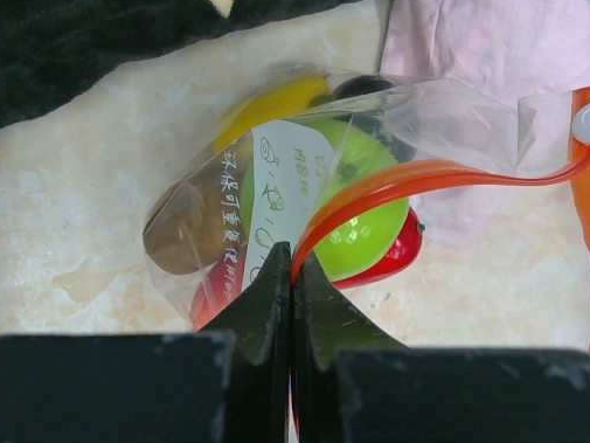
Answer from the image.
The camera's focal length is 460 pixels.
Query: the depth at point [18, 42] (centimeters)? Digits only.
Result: 22
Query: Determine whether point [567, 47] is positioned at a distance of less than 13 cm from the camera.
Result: no
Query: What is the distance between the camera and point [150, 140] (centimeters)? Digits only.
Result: 33
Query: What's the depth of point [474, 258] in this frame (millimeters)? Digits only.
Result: 380
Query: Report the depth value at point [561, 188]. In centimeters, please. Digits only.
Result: 39
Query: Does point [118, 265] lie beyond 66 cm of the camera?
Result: no
